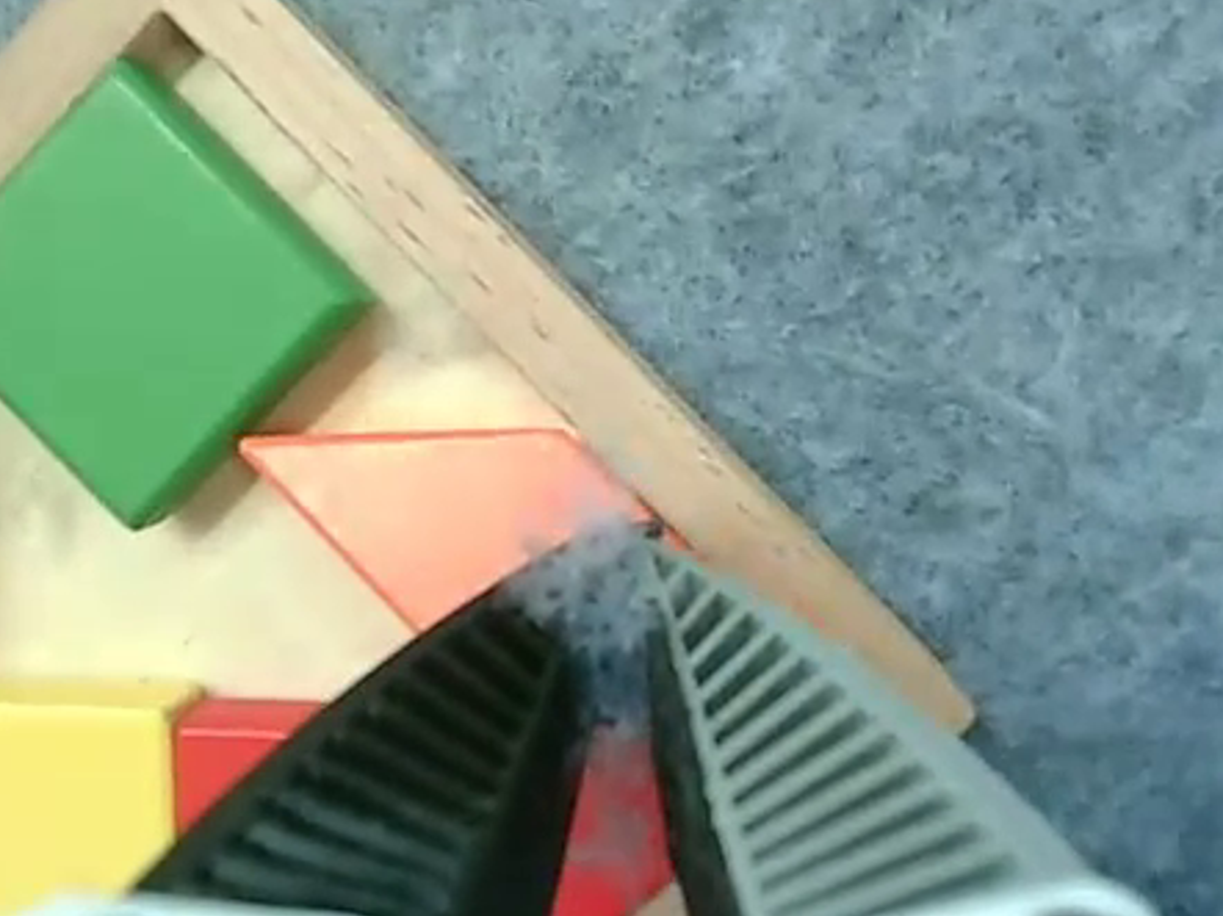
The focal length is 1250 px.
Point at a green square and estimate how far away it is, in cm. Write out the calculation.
Location: (136, 291)
Endpoints: (12, 175), (259, 413)
Size in the image = √((259 − 12)² + (413 − 175)²) = 343 px
Actual size ≈ 3.5 cm
Distance from the camera = focal length × actual size ÷ size in the image = 1250 × 3.5 ÷ 343 = 12.8 cm
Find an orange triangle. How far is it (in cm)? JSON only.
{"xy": [433, 513], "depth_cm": 12.9}
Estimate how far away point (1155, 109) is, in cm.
13.0
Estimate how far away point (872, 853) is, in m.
0.08
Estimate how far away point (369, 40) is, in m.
0.14
